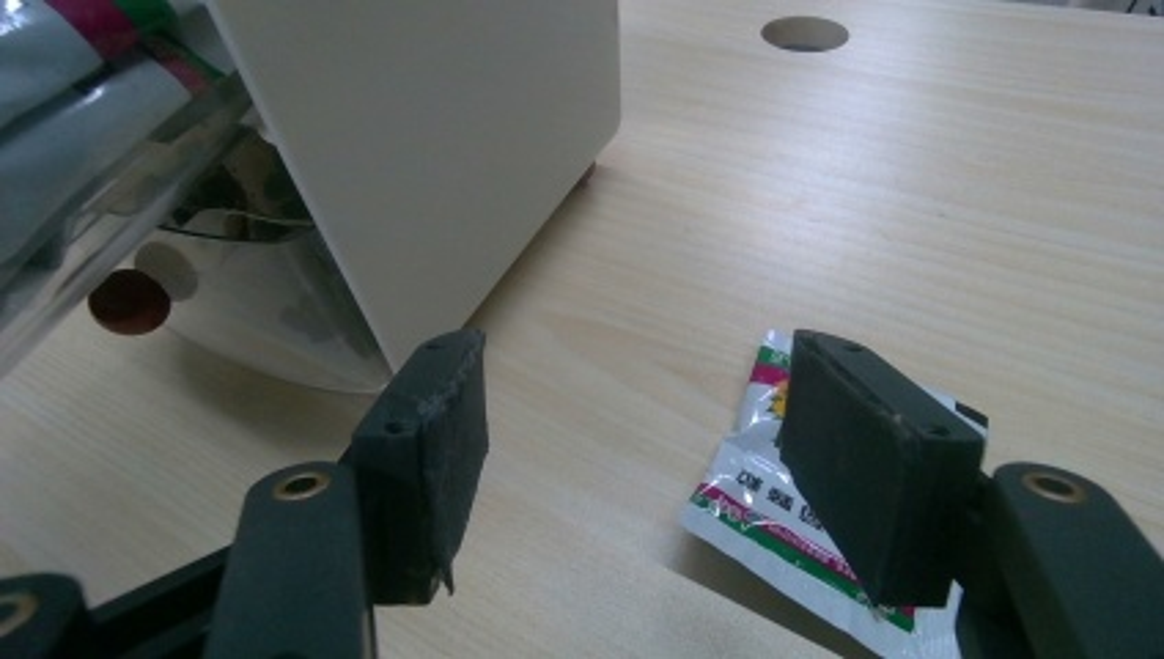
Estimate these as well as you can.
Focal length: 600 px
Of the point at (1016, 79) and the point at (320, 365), the point at (1016, 79) is lower.
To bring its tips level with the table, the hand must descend 7 centimeters.
